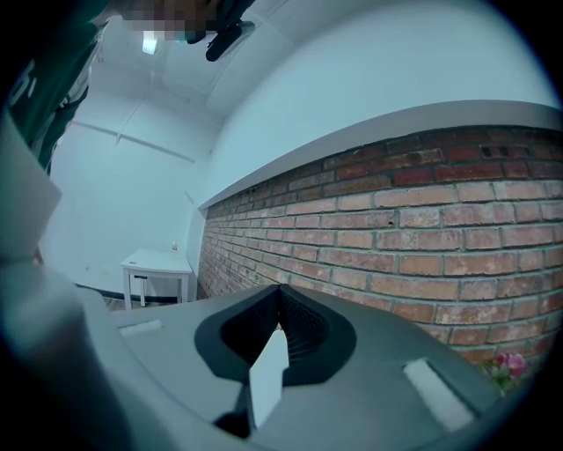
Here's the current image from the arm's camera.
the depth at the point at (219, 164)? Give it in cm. 119.7 centimetres
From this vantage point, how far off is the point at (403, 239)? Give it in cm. 27.4 centimetres
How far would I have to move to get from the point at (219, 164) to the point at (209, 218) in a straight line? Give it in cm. 70.7 centimetres
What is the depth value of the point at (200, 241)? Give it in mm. 1679 millimetres
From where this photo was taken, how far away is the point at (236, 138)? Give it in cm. 100.7 centimetres
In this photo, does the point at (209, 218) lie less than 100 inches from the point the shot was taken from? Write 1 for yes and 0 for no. 1
